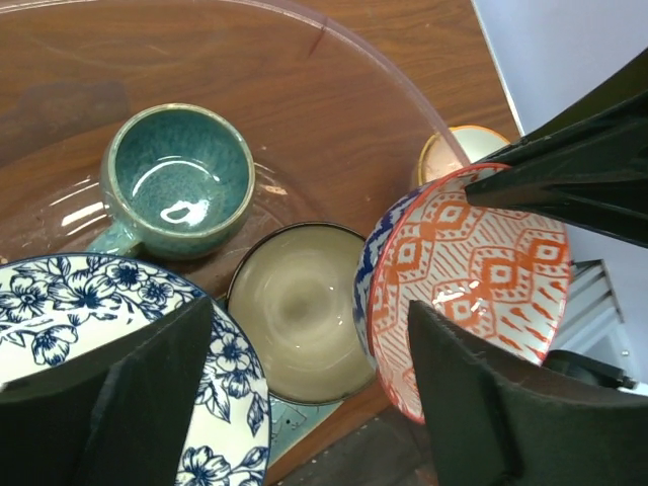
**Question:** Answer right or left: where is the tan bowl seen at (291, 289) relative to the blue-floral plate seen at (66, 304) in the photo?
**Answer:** right

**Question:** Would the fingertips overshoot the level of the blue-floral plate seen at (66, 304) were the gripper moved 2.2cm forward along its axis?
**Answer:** nope

